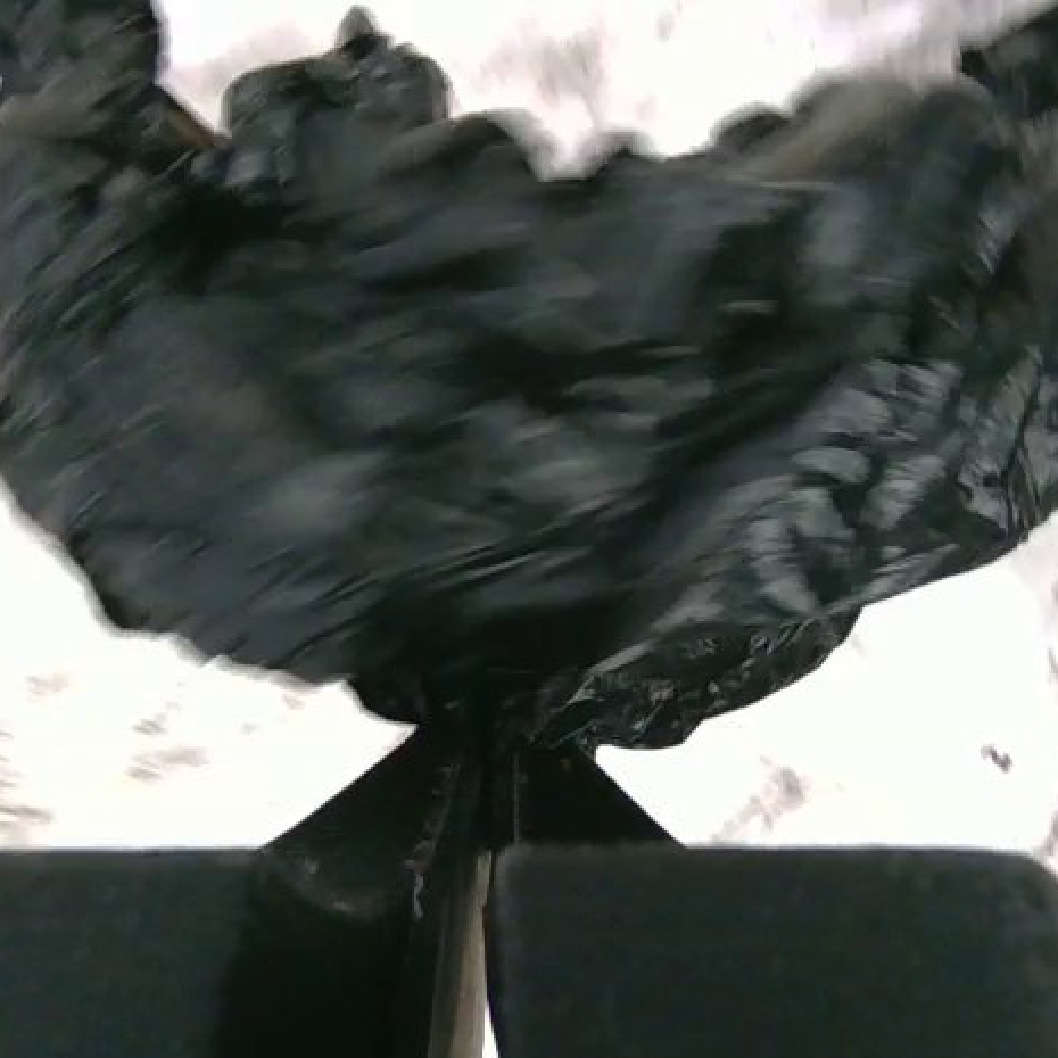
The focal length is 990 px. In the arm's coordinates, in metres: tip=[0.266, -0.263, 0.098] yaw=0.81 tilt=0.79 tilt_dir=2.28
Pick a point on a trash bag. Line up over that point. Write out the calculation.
Trash bag: pixel (490, 437)
Spot straight below the gripper: (480, 605)
Gap right in the picture ≈ -0.003 m
Gap up in the picture ≈ 0.035 m
Picture right, in the arm's axes = (cos(yaw), sin(yaw)) = (cos(0.81), sin(0.81)) = (0.689, 0.724)
Picture up, in the arm's axes = (-sin(yaw), cos(yaw)) = (-0.724, 0.689)
Move = gap right × picture right + gap up × picture up = -0.003 × (0.689, 0.724) + 0.035 × (-0.724, 0.689) = (-0.027, 0.022) m
Goal = tip + move = (0.266, -0.263) + (-0.027, 0.022) = (0.239, -0.241) m
Length of the move = √((-0.027)² + 0.022²) = 0.035 m
Lined up before moving (within 0.02 m)? 0.035 ≥ 0.02, so no
